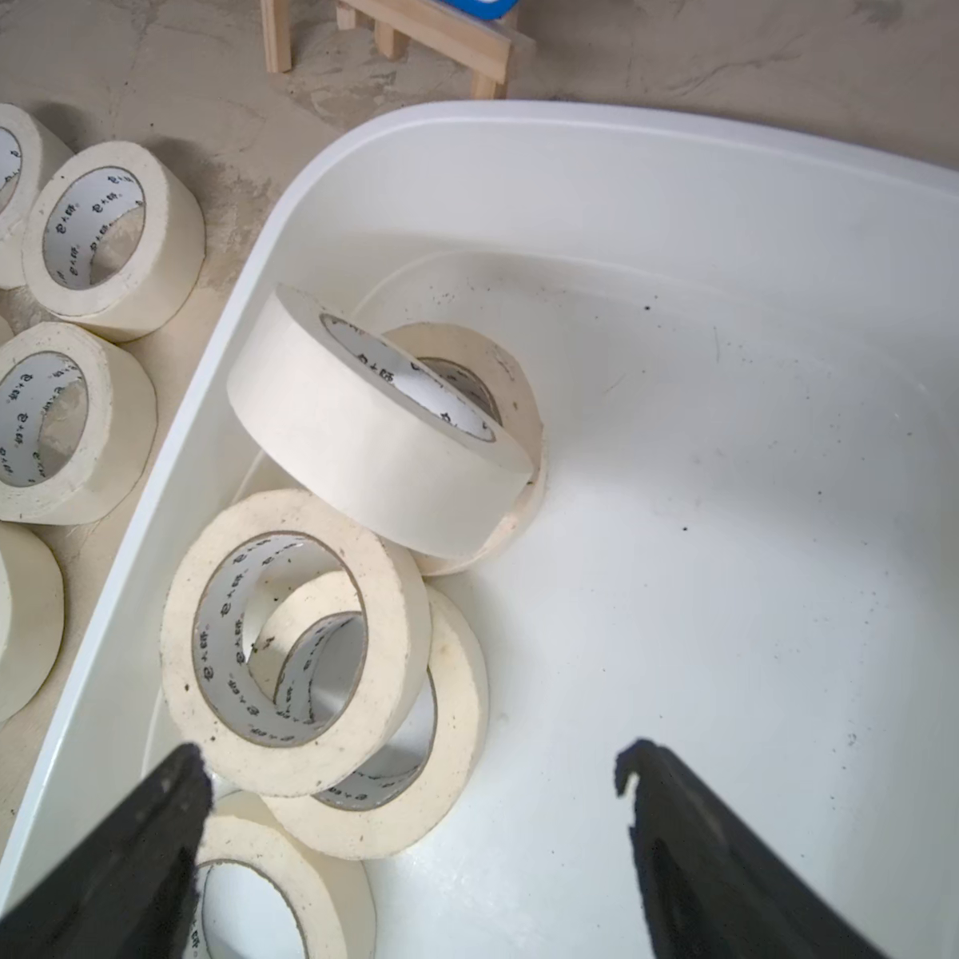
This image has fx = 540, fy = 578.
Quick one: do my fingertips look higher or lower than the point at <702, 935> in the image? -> higher
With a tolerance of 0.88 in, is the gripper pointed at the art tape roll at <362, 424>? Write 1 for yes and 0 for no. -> 0
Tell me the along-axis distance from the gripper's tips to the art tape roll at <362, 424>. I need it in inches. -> roughly 3.5 in
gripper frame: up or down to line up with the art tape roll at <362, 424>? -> up
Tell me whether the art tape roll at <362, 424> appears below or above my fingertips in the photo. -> above
